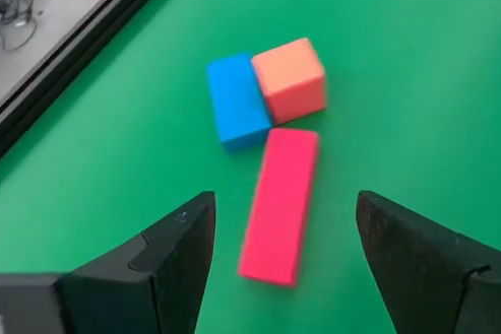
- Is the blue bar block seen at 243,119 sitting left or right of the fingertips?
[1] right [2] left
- [2]
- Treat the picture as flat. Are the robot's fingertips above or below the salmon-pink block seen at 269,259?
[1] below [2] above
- [2]
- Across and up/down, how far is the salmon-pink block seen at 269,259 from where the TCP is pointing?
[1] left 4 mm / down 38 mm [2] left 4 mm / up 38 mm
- [1]
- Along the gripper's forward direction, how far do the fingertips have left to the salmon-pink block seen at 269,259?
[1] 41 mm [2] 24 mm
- [2]
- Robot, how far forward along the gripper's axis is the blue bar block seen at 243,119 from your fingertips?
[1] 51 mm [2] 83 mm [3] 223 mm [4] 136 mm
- [2]
